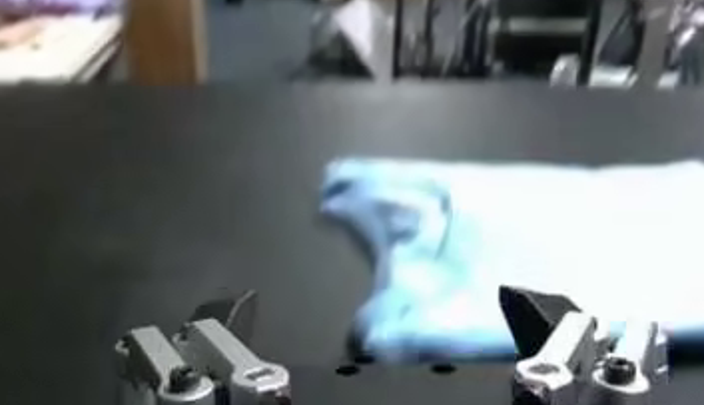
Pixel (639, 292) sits 347mm from the camera.
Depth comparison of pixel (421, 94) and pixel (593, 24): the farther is pixel (593, 24).
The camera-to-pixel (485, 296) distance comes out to 338mm.
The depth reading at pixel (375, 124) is 607mm.
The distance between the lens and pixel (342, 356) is 313mm.
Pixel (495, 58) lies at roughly 4172mm from the camera.
